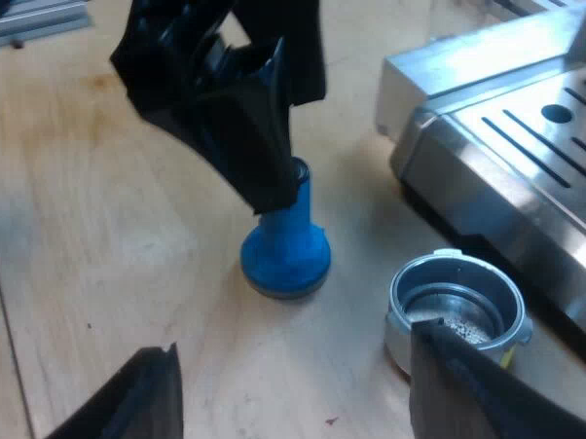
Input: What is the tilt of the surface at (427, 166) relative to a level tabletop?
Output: 78°
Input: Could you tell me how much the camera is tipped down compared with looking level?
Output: 45°
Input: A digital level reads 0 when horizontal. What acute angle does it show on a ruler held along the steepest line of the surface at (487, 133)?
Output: 1°
